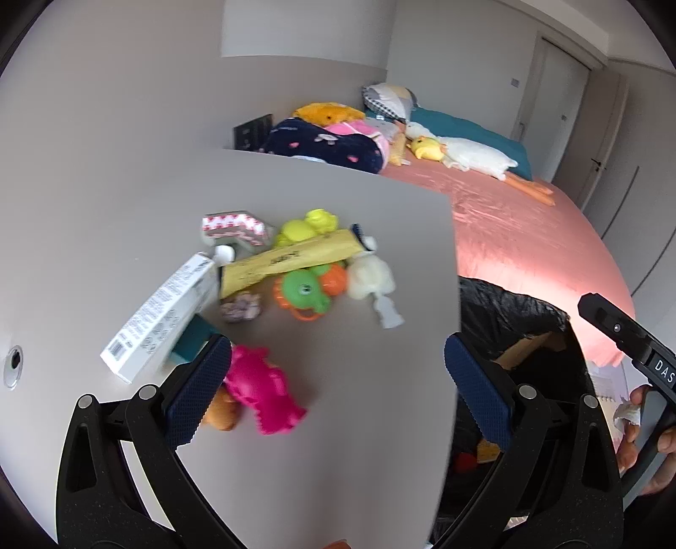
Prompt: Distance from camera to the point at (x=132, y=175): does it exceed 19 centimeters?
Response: Yep.

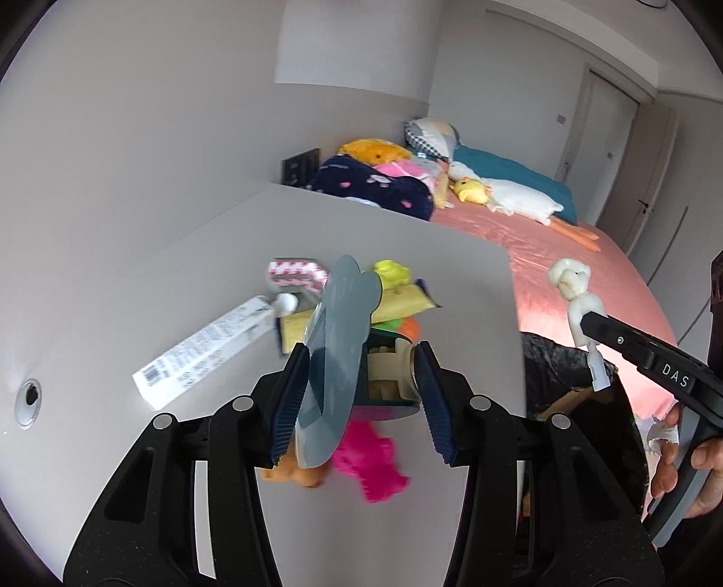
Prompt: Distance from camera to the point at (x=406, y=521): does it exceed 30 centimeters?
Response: Nope.

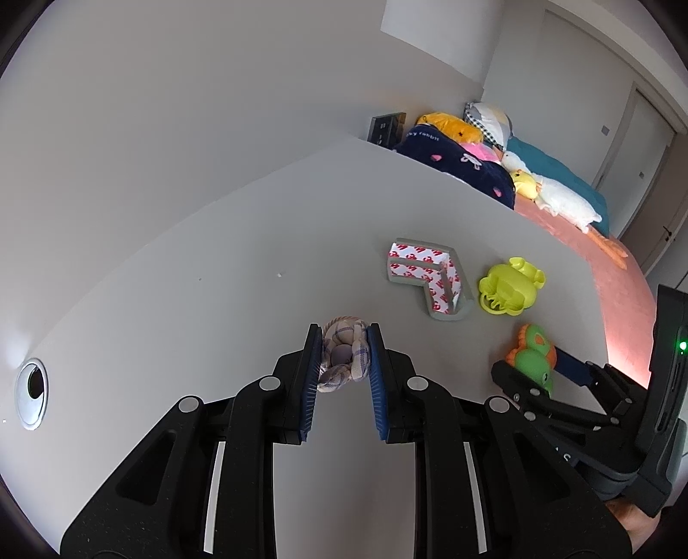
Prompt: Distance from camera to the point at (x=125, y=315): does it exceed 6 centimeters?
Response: Yep.

